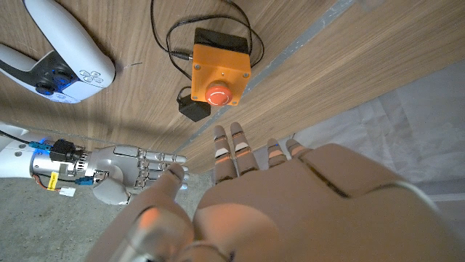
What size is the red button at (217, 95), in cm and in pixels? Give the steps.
True size ≈ 3.7 cm
Opposite edges: (205, 95), (232, 95)
Size in the image = 232 − 205 = 27 px
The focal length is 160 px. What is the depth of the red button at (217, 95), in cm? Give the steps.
Depth = focal length × true size / size in the image = 160 × 3.7 / 27 = 21.9 cm
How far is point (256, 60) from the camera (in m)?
0.28
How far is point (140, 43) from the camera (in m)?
0.24
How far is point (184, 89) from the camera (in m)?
0.33
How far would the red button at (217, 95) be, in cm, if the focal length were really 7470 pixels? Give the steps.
Depth = focal length × true size / size in the image = 7470 × 3.7 / 27 = 1023.7 cm
